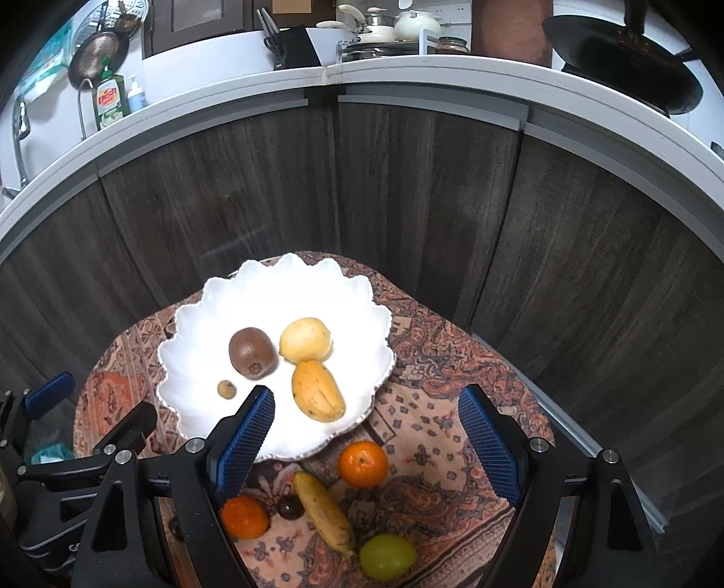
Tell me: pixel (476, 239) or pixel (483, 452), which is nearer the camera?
Pixel (483, 452), by the look of it.
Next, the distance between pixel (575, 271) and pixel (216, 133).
Just about 55.6 cm.
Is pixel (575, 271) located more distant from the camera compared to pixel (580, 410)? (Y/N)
N
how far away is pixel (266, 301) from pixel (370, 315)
I get 15.9 cm.
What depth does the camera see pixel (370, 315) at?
Pixel (370, 315) sits about 33.4 cm away.
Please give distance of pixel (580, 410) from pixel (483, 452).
They're about 35.0 cm apart.
